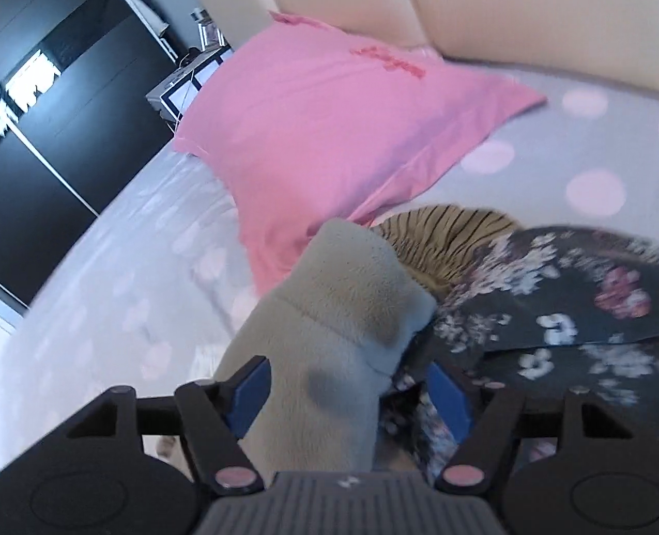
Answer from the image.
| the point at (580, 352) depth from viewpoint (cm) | 16.0 |
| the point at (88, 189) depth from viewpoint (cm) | 187.5 |
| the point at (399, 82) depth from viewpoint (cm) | 48.1 |
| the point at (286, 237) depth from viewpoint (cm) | 49.3 |
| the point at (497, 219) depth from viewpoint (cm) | 36.2 |
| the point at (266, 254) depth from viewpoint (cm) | 52.0 |
